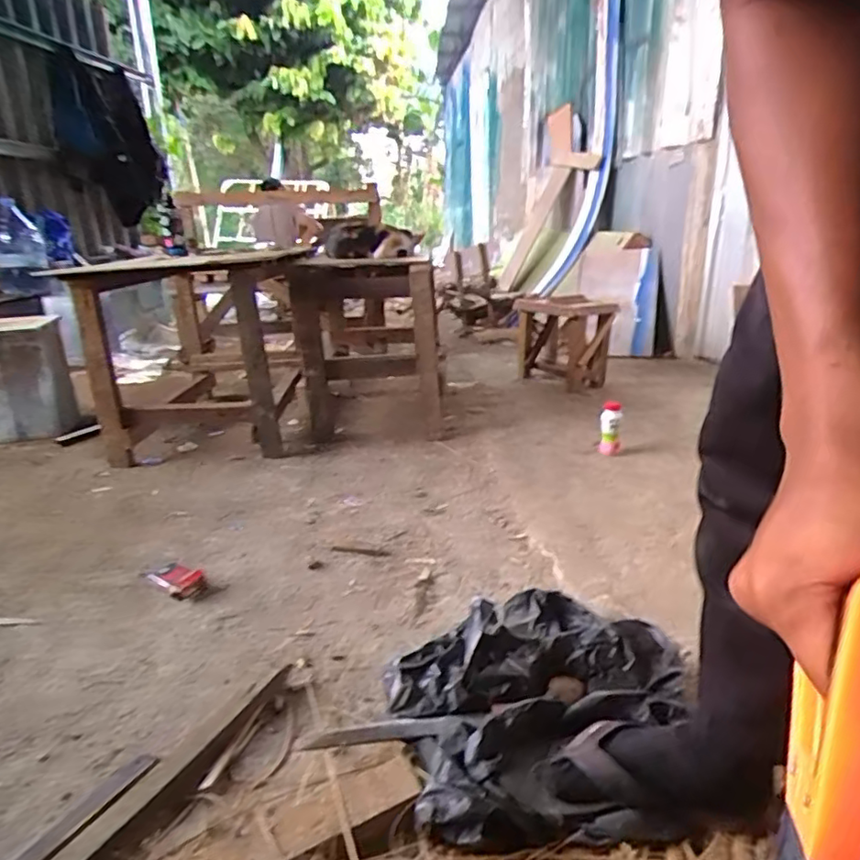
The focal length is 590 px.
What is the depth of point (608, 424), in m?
1.586
